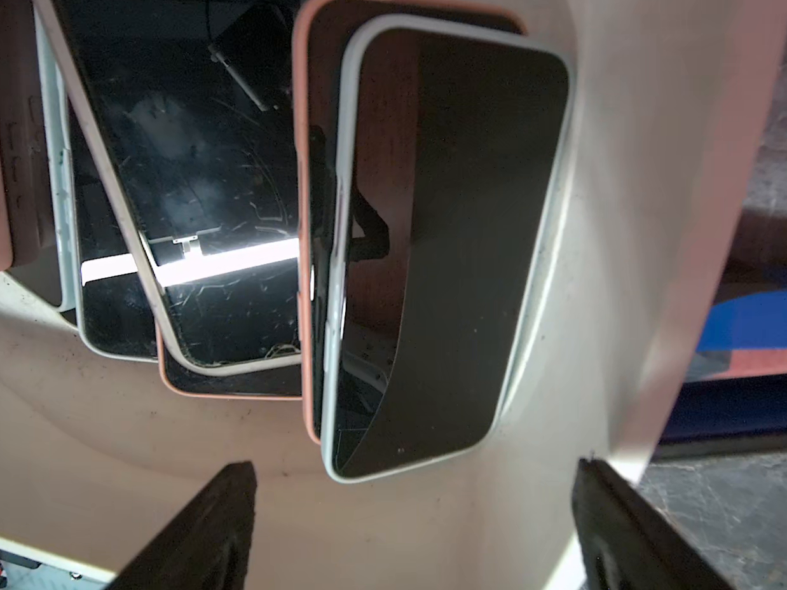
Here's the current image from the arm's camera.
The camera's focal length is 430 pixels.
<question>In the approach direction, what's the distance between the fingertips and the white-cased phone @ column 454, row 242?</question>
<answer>0.072 m.</answer>
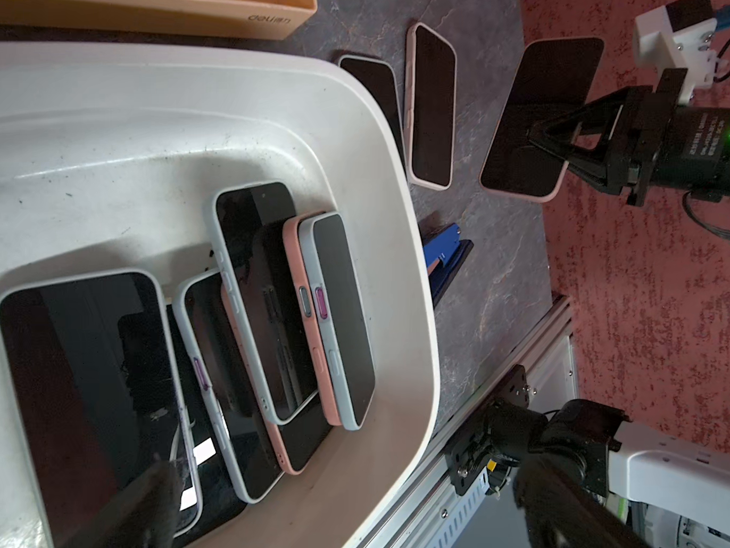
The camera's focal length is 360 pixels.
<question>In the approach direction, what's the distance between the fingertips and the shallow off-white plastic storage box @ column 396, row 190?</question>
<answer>0.198 m.</answer>
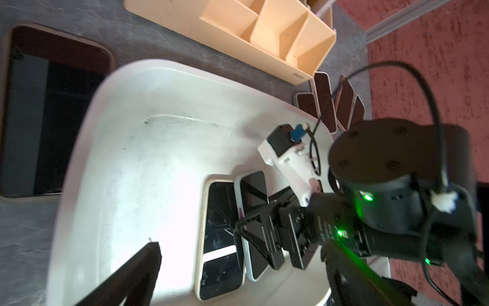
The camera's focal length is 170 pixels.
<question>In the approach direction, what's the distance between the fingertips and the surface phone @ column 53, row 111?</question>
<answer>0.101 m.</answer>
